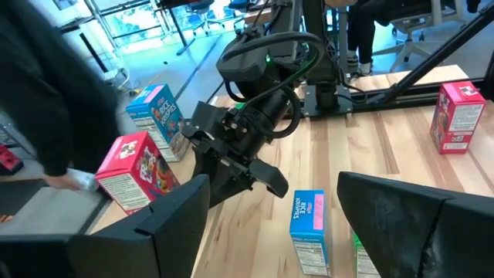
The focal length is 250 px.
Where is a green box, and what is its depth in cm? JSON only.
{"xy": [360, 263], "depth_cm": 35.6}
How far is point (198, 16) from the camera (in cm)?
459.1
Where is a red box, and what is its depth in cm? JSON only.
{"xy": [460, 104], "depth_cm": 43.3}
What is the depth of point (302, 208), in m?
0.356
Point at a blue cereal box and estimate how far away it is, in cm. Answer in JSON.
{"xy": [153, 110], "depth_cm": 42.1}
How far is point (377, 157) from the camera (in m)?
0.553
